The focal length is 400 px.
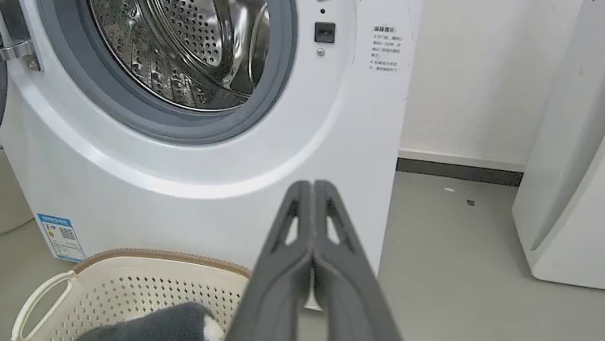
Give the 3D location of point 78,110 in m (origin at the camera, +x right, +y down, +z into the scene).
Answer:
(-0.324, -0.087, 0.573)

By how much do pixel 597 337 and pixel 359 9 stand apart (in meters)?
0.67

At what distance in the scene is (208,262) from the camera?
1.948ft

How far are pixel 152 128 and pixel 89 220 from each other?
9.31 inches

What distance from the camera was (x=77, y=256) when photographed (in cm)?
73.6

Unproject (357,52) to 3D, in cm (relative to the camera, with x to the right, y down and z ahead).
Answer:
(5.9, -12.5, 42.0)

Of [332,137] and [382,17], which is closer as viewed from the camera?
[382,17]

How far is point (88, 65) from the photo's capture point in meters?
0.55

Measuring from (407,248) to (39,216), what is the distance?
0.70 meters

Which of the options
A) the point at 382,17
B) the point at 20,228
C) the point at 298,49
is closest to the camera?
the point at 382,17

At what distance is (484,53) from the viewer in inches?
33.68

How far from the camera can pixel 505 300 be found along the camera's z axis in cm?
72.0

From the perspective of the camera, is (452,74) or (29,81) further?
(452,74)

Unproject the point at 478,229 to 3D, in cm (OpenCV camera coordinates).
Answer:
(39.3, 13.2, 88.3)

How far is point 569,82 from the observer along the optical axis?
66.4 cm

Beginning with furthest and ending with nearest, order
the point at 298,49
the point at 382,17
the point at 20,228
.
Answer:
the point at 20,228
the point at 298,49
the point at 382,17

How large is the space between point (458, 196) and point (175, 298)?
27.68 inches

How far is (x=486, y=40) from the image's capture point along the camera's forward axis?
33.15 inches

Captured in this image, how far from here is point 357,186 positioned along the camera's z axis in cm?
51.2

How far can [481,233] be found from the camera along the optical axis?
873 millimetres

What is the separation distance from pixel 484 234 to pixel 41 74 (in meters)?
0.88

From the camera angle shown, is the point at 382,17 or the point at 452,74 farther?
the point at 452,74

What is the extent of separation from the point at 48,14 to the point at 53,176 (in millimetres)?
260
